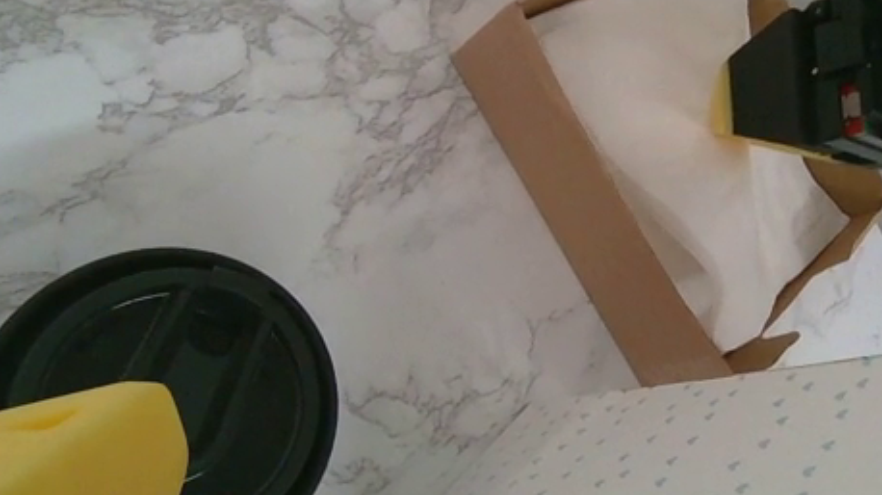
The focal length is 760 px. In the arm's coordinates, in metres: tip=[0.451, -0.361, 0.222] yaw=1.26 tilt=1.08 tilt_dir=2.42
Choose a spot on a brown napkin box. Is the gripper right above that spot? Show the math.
Brown napkin box: at (576, 180)
Going straight down, the gripper lands at: (253, 478)
Offset right in the image ≈ 0.132 m
Offset up in the image ≈ 0.137 m
Image right, in the arm's axes = (cos(yaw), sin(yaw)) = (cos(1.26), sin(1.26)) = (0.306, 0.952)
Image up, in the arm's axes = (-sin(yaw), cos(yaw)) = (-0.952, 0.306)
Move = offset right × image right + offset up × image up = 0.132 × (0.306, 0.952) + 0.137 × (-0.952, 0.306) = (-0.090, 0.168) m
Goal = tip + move = (0.451, -0.361) + (-0.090, 0.168) = (0.361, -0.193) m
Distance to move = √((-0.090)² + 0.168²) = 0.191 m
Lined up (within 0.02 m)? 0.191 ≥ 0.02, so no
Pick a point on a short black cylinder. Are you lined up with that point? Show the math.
Short black cylinder: at (243, 411)
Going straight down, the gripper lands at: (253, 478)
Offset right in the image ≈ -0.005 m
Offset up in the image ≈ 0.016 m
Image right, in the arm's axes = (cos(yaw), sin(yaw)) = (cos(1.26), sin(1.26)) = (0.306, 0.952)
Image up, in the arm's axes = (-sin(yaw), cos(yaw)) = (-0.952, 0.306)
Move = offset right × image right + offset up × image up = -0.005 × (0.306, 0.952) + 0.016 × (-0.952, 0.306) = (-0.017, 0.000) m
Goal = tip + move = (0.451, -0.361) + (-0.017, 0.000) = (0.434, -0.361) m
Distance to move = √((-0.017)² + 0.000²) = 0.017 m
Lined up (within 0.02 m)? 0.017 < 0.02, so yes
